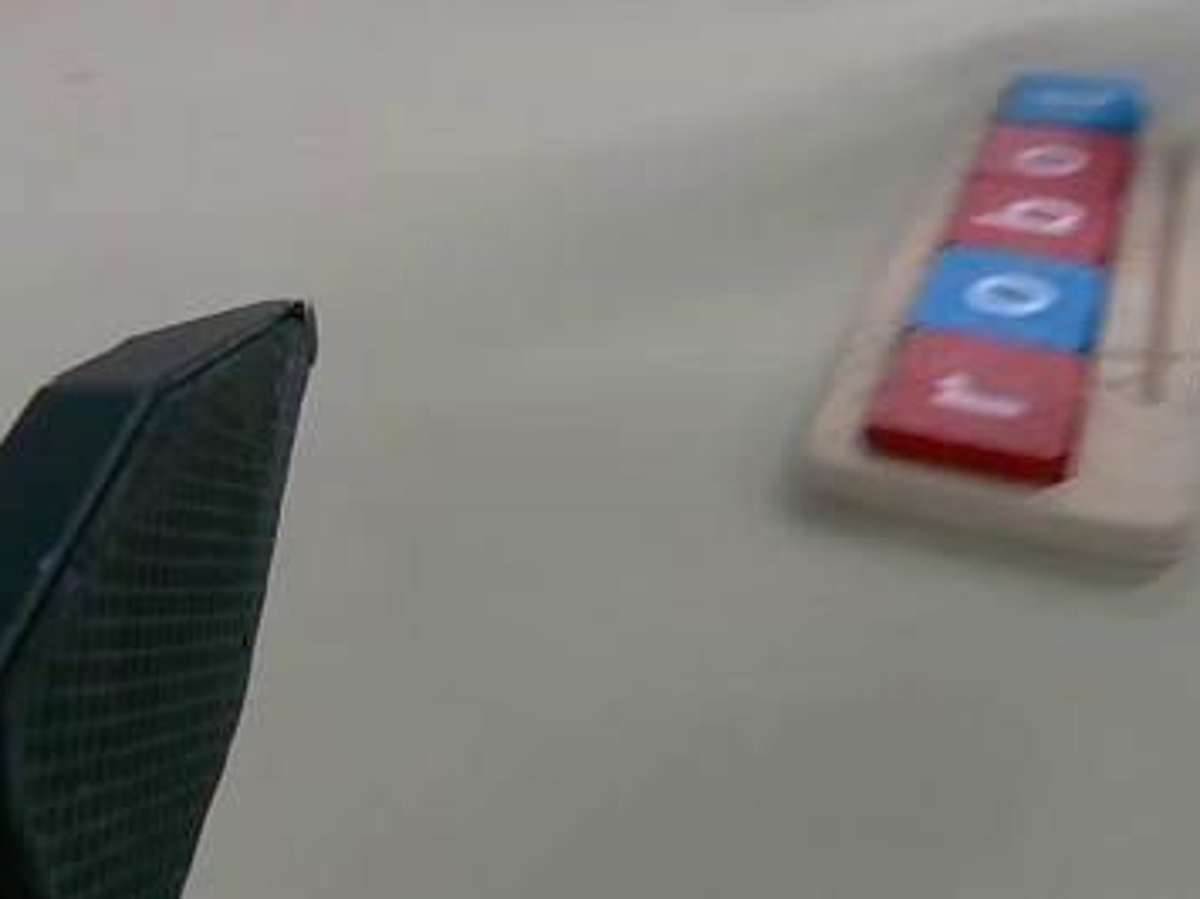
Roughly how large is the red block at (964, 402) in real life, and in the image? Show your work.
Actual size ≈ 2.9 cm
Opposite edges: (881, 386), (1080, 425)
Apparent size = √((1080 - 881)² + (425 - 386)²) = 203 px
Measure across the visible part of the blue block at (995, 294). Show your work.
Actual size ≈ 2.9 cm
Opposite edges: (924, 282), (1100, 314)
Apparent size = √((1100 - 924)² + (314 - 282)²) = 179 px
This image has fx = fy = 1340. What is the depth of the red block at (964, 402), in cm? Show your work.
Depth = focal length × actual size / apparent size = 1340 × 2.9 / 203 = 19.1 cm
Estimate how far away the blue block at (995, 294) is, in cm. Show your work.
Depth = focal length × actual size / apparent size = 1340 × 2.9 / 179 = 21.7 cm
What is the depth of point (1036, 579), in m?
0.181
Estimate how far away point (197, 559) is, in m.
0.076
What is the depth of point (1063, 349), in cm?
20.9
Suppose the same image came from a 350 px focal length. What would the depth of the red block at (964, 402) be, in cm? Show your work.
Depth = focal length × actual size / apparent size = 350 × 2.9 / 203 = 5.0 cm
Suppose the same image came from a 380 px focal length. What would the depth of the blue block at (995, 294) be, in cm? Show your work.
Depth = focal length × actual size / apparent size = 380 × 2.9 / 179 = 6.2 cm
